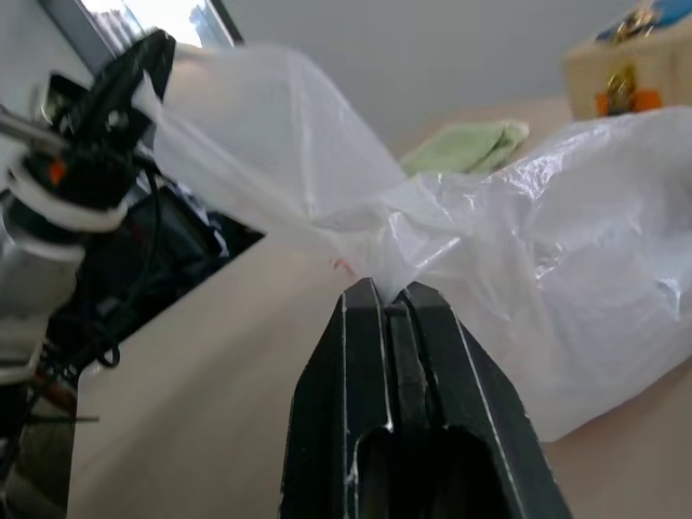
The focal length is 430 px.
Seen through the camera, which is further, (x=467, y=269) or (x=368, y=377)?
(x=467, y=269)

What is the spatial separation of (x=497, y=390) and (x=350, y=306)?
0.027 meters

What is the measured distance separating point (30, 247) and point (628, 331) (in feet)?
0.970

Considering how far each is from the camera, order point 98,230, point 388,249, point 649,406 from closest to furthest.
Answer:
point 388,249 < point 649,406 < point 98,230

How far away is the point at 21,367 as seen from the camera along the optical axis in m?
0.308

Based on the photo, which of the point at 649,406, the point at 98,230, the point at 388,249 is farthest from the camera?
the point at 98,230

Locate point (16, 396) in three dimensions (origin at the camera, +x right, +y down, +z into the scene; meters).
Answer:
(-0.260, 0.108, 0.336)

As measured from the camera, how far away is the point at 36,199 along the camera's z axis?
227mm

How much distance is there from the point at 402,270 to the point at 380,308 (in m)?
0.017

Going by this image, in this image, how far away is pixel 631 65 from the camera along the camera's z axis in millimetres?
281

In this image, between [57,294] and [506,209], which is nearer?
[506,209]

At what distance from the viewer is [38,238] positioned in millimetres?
245

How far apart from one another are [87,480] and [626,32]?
1.855 feet

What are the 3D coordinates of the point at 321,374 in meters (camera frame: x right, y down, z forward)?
(-0.003, 0.017, 0.065)

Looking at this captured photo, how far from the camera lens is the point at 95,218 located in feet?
0.813

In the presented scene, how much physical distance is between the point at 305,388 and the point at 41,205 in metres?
0.234

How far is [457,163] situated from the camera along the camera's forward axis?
514 millimetres

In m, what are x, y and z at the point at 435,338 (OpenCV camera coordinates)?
(0.015, 0.012, 0.067)

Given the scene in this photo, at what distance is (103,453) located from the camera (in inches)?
15.99

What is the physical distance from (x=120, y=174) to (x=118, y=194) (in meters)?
0.015

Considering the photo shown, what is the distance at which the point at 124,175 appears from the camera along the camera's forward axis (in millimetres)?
235

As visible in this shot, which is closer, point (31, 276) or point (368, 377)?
point (368, 377)

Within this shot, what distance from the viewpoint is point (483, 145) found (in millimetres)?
515
